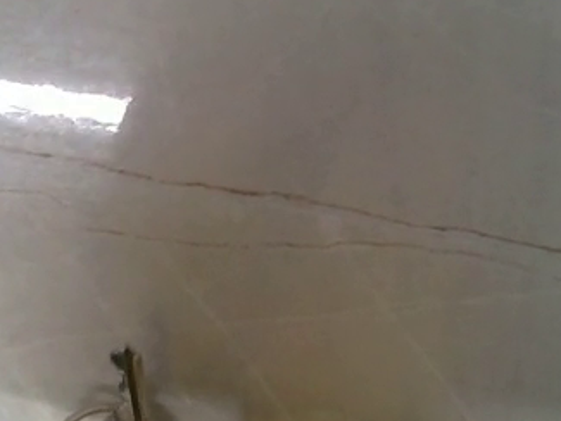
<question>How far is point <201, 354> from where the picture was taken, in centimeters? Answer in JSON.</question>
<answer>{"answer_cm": 9.2}</answer>
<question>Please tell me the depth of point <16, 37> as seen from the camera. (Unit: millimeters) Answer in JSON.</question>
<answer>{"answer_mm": 72}</answer>
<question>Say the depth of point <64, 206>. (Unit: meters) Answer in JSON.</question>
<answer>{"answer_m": 0.083}</answer>
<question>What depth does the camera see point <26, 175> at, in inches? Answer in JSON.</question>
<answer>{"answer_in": 3.2}</answer>
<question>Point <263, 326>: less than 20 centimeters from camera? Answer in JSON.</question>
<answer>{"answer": true}</answer>
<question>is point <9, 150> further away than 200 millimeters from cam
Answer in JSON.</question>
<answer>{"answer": false}</answer>
